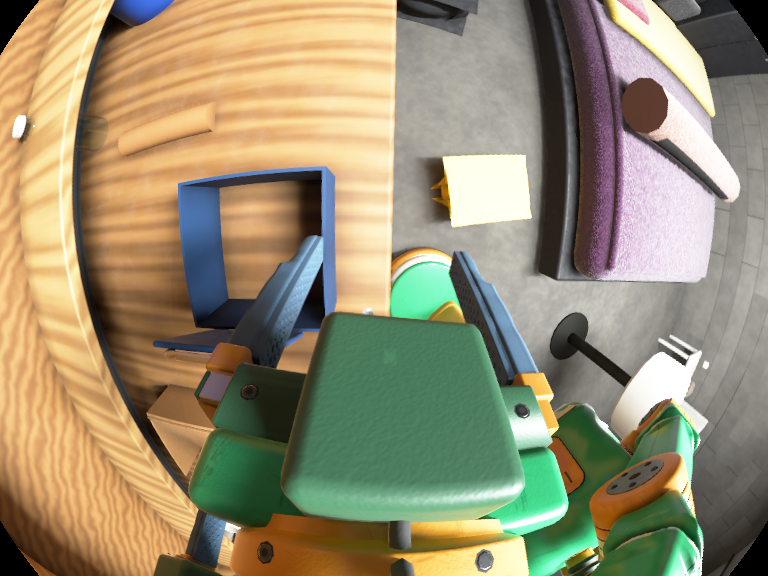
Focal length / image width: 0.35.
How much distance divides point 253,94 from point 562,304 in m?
1.791

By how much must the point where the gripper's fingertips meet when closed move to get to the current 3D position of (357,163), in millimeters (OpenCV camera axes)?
(-38, -148, 172)

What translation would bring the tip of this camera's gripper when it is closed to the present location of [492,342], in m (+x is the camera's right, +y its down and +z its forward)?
(0.039, 0.042, -0.070)

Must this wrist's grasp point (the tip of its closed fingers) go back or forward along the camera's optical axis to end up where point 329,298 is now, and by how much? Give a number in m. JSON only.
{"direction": "forward", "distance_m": 0.136}

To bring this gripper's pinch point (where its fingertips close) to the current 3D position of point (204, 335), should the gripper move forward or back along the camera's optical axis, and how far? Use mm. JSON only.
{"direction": "forward", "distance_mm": 61}

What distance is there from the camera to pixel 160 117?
263 millimetres

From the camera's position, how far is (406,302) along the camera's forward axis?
1.130 meters

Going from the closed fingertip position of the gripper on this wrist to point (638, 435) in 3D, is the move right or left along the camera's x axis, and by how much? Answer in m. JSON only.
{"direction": "right", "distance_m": 0.296}

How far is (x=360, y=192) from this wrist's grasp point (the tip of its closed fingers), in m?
0.218

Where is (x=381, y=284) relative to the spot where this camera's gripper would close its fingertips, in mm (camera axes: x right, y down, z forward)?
(-6, 16, 227)

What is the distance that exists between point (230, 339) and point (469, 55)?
1577mm

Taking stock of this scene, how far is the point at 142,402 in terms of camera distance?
0.434 metres

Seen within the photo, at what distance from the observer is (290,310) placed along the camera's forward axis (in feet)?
0.351

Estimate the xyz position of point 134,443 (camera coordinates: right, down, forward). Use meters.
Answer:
(-0.416, 0.259, 0.258)

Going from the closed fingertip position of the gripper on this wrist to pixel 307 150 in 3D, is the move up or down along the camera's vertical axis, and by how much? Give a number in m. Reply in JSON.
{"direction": "up", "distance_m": 0.167}

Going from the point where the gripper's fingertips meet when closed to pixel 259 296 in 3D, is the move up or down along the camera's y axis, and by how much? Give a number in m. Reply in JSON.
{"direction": "down", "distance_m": 0.024}

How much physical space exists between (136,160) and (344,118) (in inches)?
14.70

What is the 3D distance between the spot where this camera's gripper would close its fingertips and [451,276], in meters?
0.042

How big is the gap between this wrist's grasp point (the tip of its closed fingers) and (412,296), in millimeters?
966

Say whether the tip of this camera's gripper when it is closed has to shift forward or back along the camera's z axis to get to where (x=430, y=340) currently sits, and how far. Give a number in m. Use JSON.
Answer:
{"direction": "back", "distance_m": 0.121}
